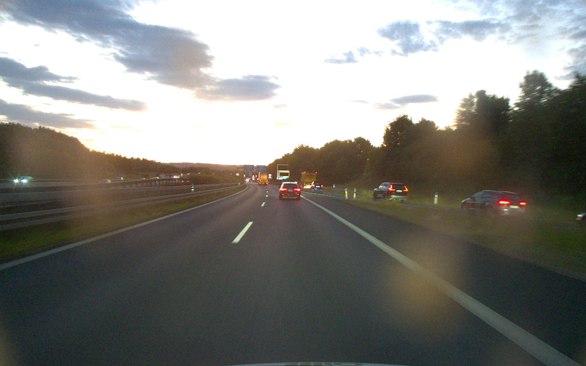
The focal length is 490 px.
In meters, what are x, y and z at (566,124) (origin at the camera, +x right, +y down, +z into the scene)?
(18.63, -3.70, 34.17)

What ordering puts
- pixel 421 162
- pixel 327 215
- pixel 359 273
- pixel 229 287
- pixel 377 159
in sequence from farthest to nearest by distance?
pixel 377 159 → pixel 421 162 → pixel 327 215 → pixel 359 273 → pixel 229 287

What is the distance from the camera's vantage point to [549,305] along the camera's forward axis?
243 inches

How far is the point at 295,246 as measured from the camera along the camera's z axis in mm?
11559

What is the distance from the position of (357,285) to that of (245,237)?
6.43m

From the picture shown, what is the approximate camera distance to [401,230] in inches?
620

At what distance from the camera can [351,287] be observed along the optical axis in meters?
7.25

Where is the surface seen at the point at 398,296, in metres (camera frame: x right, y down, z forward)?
(1.35, 1.50, 6.63)

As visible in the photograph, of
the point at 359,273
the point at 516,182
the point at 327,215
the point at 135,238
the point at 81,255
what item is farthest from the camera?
the point at 516,182

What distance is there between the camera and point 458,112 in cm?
5239

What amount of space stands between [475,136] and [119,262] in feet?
147

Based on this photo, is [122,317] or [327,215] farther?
[327,215]

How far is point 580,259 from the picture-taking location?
33.8 ft

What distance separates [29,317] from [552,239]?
11386 millimetres

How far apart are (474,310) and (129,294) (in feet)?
14.6

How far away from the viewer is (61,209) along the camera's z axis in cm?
1481

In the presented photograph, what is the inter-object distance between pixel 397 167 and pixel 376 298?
194 feet

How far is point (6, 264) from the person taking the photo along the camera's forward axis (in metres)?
8.86

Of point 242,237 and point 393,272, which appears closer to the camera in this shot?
point 393,272

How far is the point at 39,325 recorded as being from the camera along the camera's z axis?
17.1 ft

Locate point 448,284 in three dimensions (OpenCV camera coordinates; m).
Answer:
(2.27, 1.50, 7.44)

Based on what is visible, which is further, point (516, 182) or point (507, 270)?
point (516, 182)

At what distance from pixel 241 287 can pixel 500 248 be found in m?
7.90
